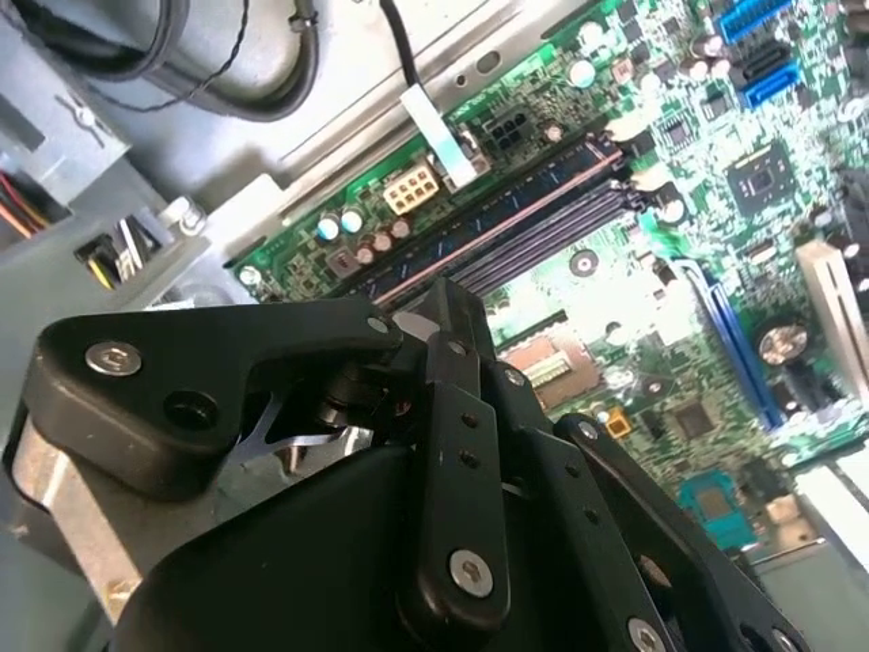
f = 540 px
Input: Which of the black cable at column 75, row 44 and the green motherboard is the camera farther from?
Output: the green motherboard
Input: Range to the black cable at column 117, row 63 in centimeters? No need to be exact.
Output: ~17 cm
